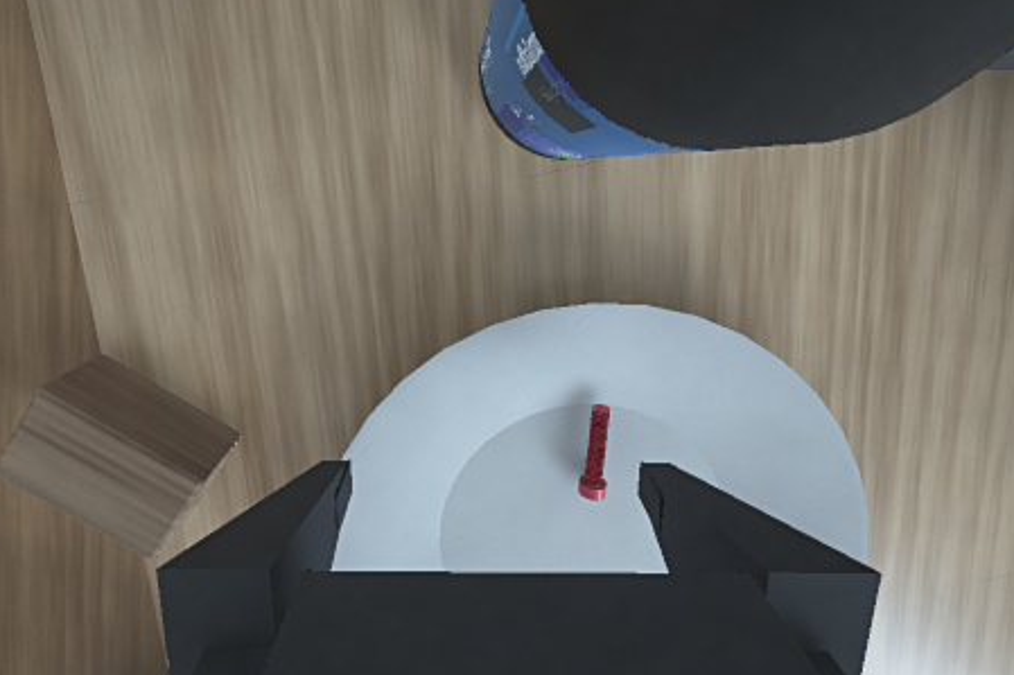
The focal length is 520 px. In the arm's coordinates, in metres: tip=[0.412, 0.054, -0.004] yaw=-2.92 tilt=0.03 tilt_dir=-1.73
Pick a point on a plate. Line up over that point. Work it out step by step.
Plate: at (525, 439)
Going straight down, the gripper lands at: (488, 421)
Offset right in the image ≈ 0.013 m
Offset up in the image ≈ -0.008 m
Image right, in the arm's axes = (cos(yaw), sin(yaw)) = (cos(-2.92), sin(-2.92)) = (-0.976, -0.220)
Image up, in the arm's axes = (-sin(yaw), cos(yaw)) = (0.220, -0.976)
Move = offset right × image right + offset up × image up = 0.013 × (-0.976, -0.220) + (-0.008) × (0.220, -0.976) = (-0.014, 0.005) m
Goal = tip + move = (0.412, 0.054) + (-0.014, 0.005) = (0.398, 0.059) m
Distance to move = √((-0.014)² + 0.005²) = 0.015 m
Lined up to begin with (within 0.02 m)? 0.015 < 0.02, so yes
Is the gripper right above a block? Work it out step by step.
Block: at (116, 454)
Going straight down, the gripper lands at: (488, 421)
Offset right in the image ≈ -0.108 m
Offset up in the image ≈ 0.001 m
Image right, in the arm's axes = (cos(yaw), sin(yaw)) = (cos(-2.92), sin(-2.92)) = (-0.976, -0.220)
Image up, in the arm's axes = (-sin(yaw), cos(yaw)) = (0.220, -0.976)
Move = offset right × image right + offset up × image up = -0.108 × (-0.976, -0.220) + 0.001 × (0.220, -0.976) = (0.106, 0.023) m
Goal = tip + move = (0.412, 0.054) + (0.106, 0.023) = (0.518, 0.077) m
Distance to move = √(0.106² + 0.023²) = 0.108 m
Lined up (within 0.02 m)? 0.108 ≥ 0.02, so no
